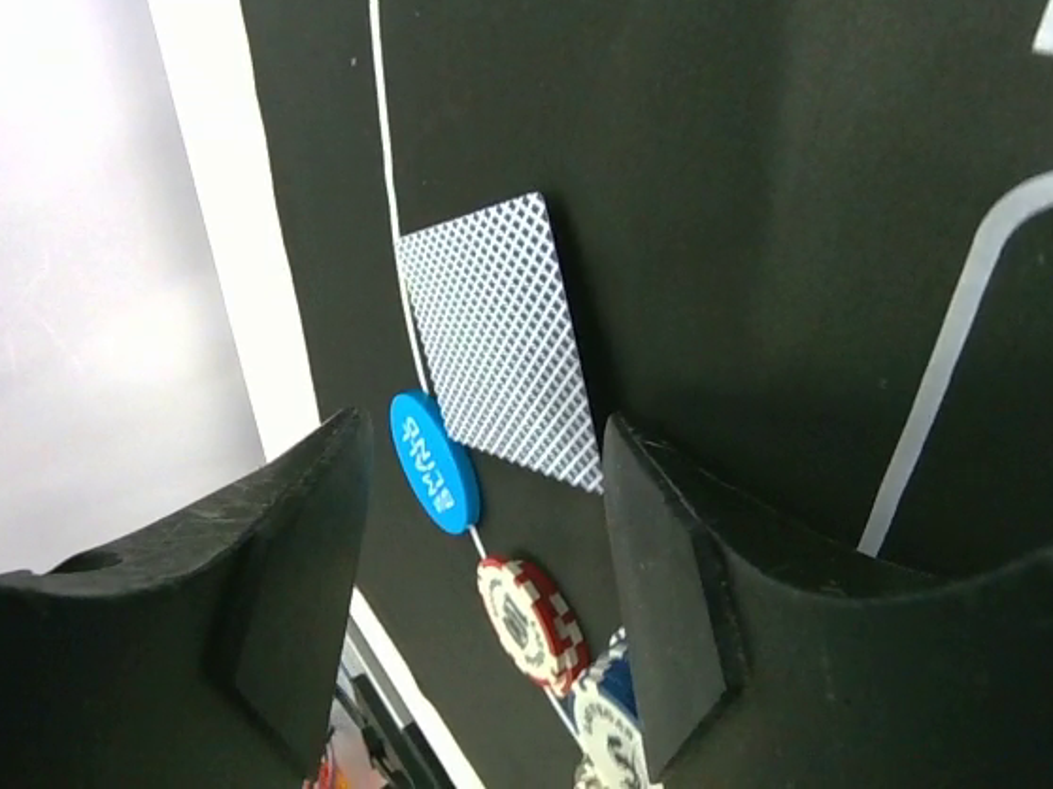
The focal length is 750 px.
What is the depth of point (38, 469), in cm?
52.7
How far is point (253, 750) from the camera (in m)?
0.079
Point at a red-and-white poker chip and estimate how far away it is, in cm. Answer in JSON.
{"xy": [540, 621], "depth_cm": 20.0}
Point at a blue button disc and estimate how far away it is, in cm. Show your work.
Pixel: (429, 463)
Edge pixels: (396, 397), (472, 527)
Apparent size = sqrt((472 - 396)^2 + (527 - 397)^2) = 151 px
Real size: about 5.0 cm
Distance = focal length * real size / apparent size = 750 * 5.0 / 151 = 24.8 cm
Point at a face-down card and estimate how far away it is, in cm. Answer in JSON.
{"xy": [506, 336], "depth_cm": 18.1}
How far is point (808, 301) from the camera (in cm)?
10.4
